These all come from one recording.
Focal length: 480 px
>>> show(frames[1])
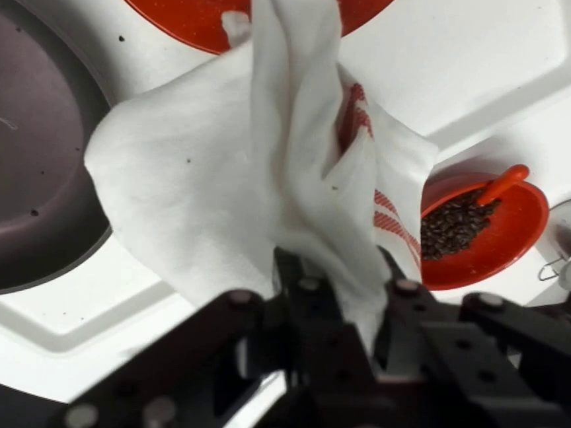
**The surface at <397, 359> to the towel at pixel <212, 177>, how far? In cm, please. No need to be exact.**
Around 9 centimeters.

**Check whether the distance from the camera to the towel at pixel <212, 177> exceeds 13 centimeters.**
Yep.

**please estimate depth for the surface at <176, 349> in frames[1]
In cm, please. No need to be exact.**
Around 10 centimeters.

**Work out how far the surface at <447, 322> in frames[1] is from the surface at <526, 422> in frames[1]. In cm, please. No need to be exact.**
Around 3 centimeters.

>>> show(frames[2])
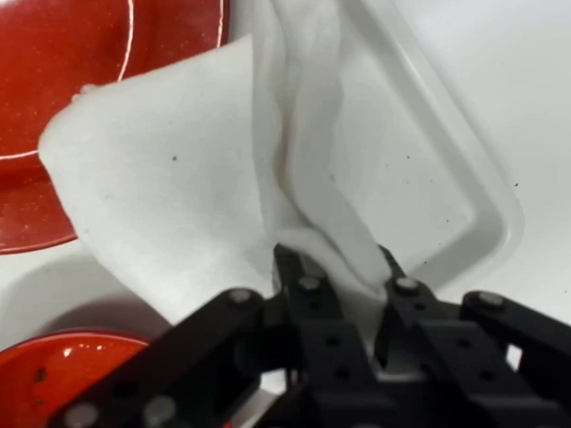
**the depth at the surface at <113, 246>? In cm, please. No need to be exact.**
Around 17 centimeters.

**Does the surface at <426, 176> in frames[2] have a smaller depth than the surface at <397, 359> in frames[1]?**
Nope.

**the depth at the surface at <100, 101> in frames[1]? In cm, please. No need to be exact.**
Around 35 centimeters.

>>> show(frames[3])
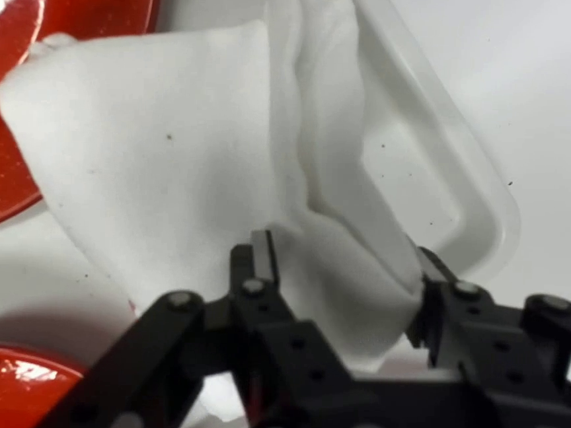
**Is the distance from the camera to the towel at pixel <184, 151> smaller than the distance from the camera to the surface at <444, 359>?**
Nope.

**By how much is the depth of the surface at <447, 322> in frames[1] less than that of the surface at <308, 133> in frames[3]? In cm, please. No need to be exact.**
5 centimeters.

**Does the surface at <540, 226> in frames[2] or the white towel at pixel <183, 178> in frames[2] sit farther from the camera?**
The surface at <540, 226> in frames[2].

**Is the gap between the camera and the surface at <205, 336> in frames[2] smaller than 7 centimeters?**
Nope.

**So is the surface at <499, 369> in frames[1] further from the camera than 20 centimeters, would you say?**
Nope.

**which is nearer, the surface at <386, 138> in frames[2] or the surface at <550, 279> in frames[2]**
The surface at <386, 138> in frames[2].

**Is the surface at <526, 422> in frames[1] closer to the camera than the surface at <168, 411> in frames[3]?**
Yep.

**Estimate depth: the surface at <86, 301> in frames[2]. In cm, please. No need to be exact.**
Around 29 centimeters.

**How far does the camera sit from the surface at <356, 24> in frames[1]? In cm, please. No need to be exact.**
Around 36 centimeters.

